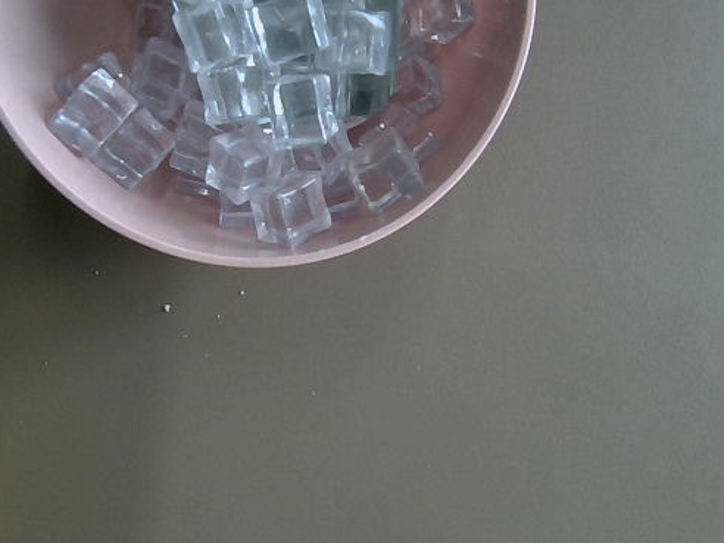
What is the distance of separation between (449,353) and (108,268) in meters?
0.176

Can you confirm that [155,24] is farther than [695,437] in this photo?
No

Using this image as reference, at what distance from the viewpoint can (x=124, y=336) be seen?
13.04 inches

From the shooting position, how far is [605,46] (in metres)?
0.349

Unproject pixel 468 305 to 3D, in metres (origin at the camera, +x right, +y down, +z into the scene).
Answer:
(0.054, 0.017, 0.350)

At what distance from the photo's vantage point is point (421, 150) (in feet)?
0.905

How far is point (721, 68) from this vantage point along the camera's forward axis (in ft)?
1.169

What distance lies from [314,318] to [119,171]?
0.121m

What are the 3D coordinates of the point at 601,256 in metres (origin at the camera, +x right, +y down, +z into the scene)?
(0.123, -0.008, 0.356)

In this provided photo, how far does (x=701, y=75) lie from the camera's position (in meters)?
0.355

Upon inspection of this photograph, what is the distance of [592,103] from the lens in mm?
350

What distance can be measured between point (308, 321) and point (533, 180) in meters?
0.135

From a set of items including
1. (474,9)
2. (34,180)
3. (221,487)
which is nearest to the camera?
(474,9)

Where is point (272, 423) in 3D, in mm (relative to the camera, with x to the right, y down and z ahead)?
(-45, 77, 343)

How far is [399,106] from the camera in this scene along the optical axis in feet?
0.943

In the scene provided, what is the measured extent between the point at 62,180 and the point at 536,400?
0.825ft

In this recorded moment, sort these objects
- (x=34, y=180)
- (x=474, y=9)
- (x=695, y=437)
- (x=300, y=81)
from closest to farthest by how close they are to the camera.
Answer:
(x=300, y=81), (x=474, y=9), (x=34, y=180), (x=695, y=437)

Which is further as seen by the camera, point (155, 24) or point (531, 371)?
point (531, 371)

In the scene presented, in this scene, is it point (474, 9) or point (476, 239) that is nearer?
point (474, 9)

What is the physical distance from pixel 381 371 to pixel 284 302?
0.061 meters

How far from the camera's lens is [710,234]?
362mm

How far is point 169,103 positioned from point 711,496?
1.114ft

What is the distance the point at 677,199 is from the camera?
359 millimetres
